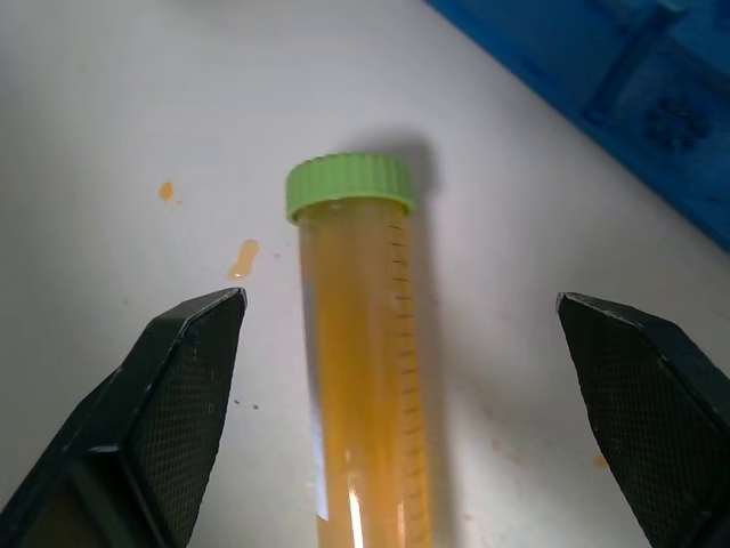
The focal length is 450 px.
how far away is the point at column 436, row 365 from the camera in this shot
In millimeters, please. Return JSON.
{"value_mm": 135}
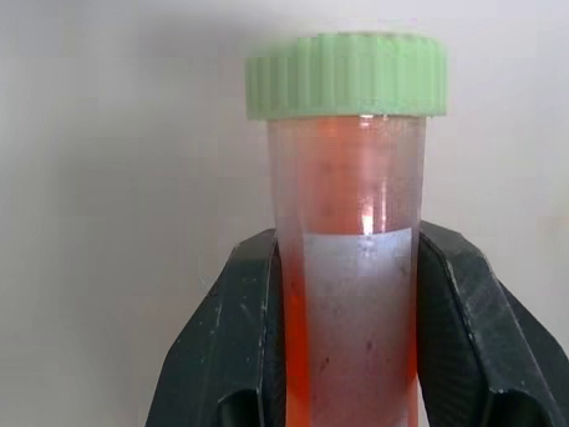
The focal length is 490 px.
how far away is the red test tube at column 354, row 310 from the camera in this shot
In millimeters, please. Return JSON.
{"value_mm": 77}
